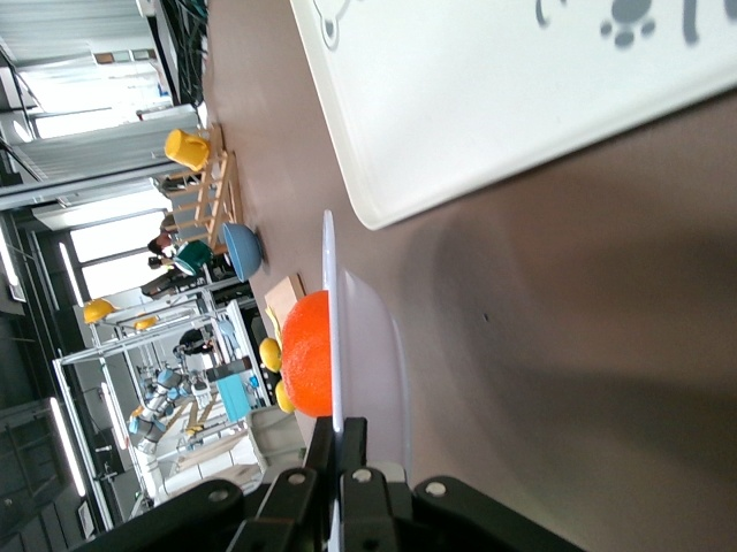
farther one between the surface at (x=592, y=85) and the surface at (x=337, y=94): The surface at (x=337, y=94)
the surface at (x=493, y=505) camera distance: 103 millimeters
nearer the camera, the surface at (x=544, y=277) or the surface at (x=423, y=507): The surface at (x=423, y=507)
the surface at (x=511, y=37) range from camera: 205 millimeters
the surface at (x=601, y=464) observed depth: 234 millimeters
